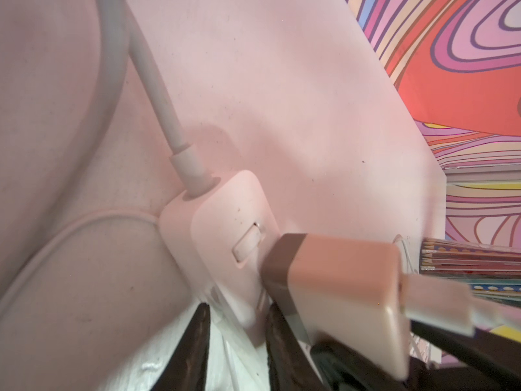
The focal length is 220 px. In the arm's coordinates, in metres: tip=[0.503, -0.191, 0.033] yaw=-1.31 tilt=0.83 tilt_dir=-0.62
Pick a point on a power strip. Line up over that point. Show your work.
Power strip: at (218, 229)
Where the gripper would land: (235, 315)
Gap right in the picture ≈ -0.012 m
Gap up in the picture ≈ 0.037 m
Picture right, in the arm's axes = (cos(yaw), sin(yaw)) = (cos(-1.31), sin(-1.31)) = (0.258, -0.966)
Picture up, in the arm's axes = (-sin(yaw), cos(yaw)) = (0.966, 0.258)
Move = gap right * picture right + gap up * picture up = -0.012 * (0.258, -0.966) + 0.037 * (0.966, 0.258) = (0.033, 0.021) m
Target = tip + move = (0.503, -0.191) + (0.033, 0.021) = (0.536, -0.170) m
Length of the move = sqrt(0.033^2 + 0.021^2) = 0.039 m
Lined up before the move (within 0.02 m)? 0.039 >= 0.02, so no
